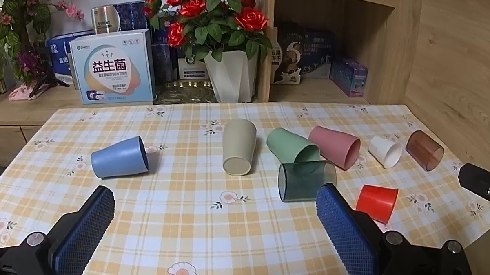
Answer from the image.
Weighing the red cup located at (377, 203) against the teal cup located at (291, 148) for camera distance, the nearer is the red cup.
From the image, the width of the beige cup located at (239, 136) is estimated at 6 centimetres.
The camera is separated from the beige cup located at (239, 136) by 49 centimetres.
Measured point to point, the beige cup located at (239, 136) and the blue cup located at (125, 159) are 22 centimetres apart.
